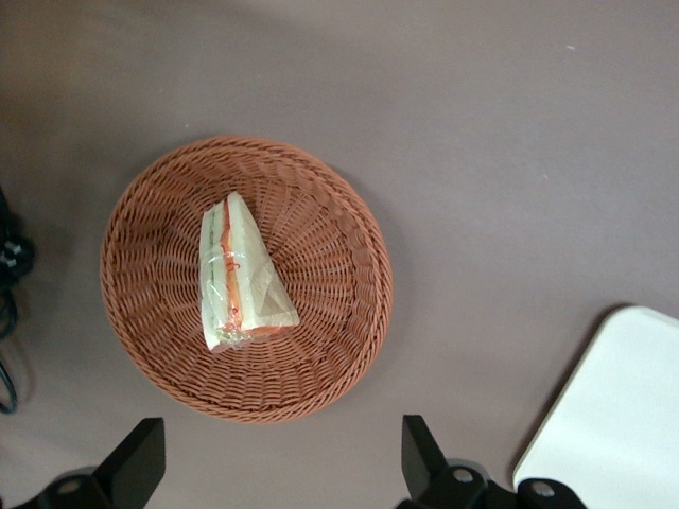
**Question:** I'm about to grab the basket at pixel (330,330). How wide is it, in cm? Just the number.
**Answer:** 28.7

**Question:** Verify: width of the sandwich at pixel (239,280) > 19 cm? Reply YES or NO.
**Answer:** NO

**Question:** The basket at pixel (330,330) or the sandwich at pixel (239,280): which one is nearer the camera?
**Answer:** sandwich

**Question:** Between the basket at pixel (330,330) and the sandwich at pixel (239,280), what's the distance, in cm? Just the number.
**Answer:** 13.8

